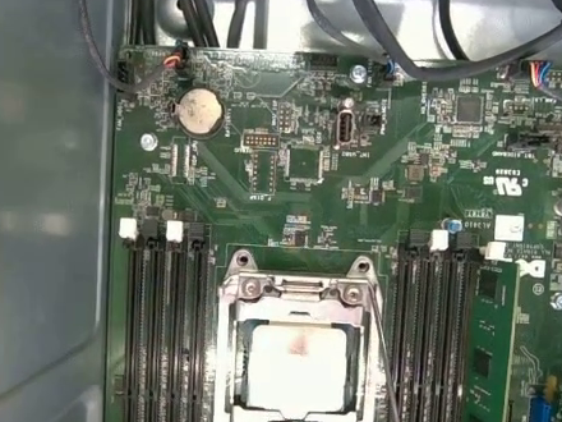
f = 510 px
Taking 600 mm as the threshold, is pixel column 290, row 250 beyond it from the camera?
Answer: Nope
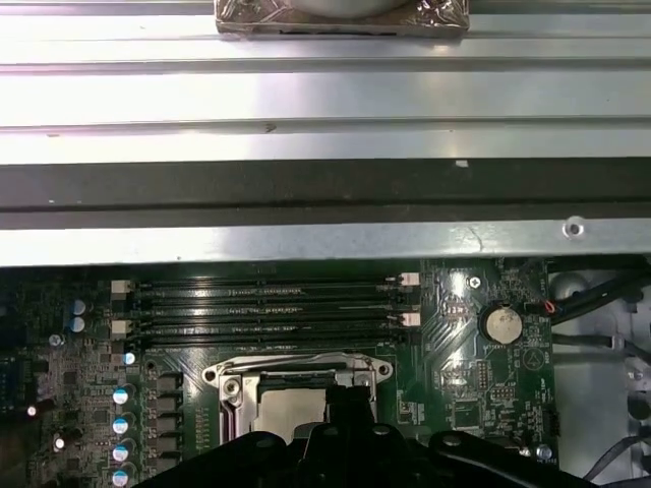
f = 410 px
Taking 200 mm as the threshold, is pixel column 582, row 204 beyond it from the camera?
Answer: Nope
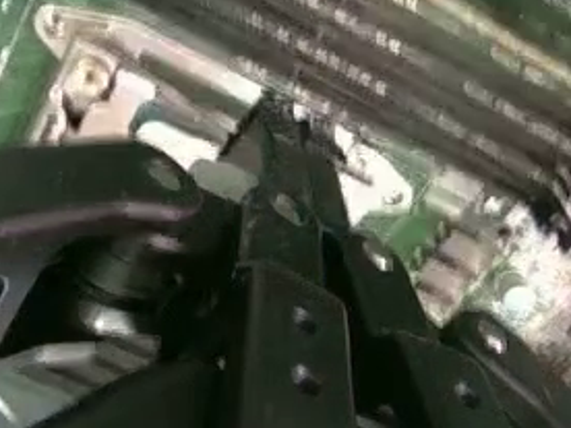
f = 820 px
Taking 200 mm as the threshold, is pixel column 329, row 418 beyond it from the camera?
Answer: Nope
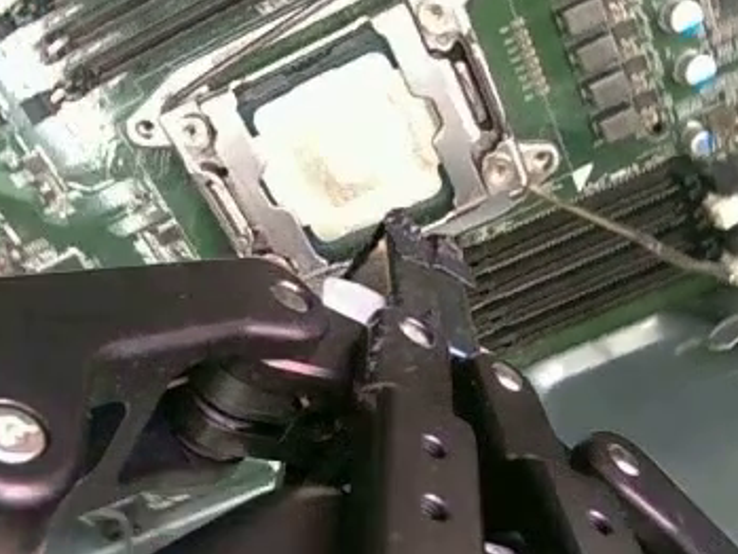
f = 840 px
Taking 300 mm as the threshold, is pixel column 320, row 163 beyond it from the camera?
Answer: Nope
